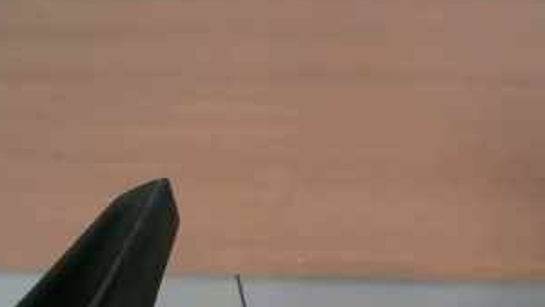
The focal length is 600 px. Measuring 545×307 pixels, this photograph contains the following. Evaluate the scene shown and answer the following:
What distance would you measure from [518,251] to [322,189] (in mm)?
159

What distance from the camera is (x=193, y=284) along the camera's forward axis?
1.469 ft

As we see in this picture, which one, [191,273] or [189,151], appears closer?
[191,273]

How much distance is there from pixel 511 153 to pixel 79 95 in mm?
428

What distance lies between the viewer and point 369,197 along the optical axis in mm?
456

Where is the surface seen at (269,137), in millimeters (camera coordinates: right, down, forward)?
(-1, -13, 538)

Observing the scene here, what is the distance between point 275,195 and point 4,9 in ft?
1.826

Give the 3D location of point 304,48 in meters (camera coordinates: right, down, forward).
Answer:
(0.037, -0.117, 0.680)

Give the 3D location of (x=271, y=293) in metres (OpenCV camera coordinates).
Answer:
(-0.001, 0.106, 0.442)

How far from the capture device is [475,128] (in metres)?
0.522

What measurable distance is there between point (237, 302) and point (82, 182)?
167mm

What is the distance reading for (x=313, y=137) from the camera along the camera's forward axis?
1.745ft

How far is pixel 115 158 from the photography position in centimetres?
53.4

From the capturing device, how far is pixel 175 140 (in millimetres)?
549

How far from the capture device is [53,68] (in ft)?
2.261

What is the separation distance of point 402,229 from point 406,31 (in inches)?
13.55

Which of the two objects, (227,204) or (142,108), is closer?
(227,204)

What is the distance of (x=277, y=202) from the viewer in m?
0.463

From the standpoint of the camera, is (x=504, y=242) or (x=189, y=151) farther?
(x=189, y=151)

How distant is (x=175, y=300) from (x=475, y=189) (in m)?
0.252

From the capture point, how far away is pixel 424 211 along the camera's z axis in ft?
1.429
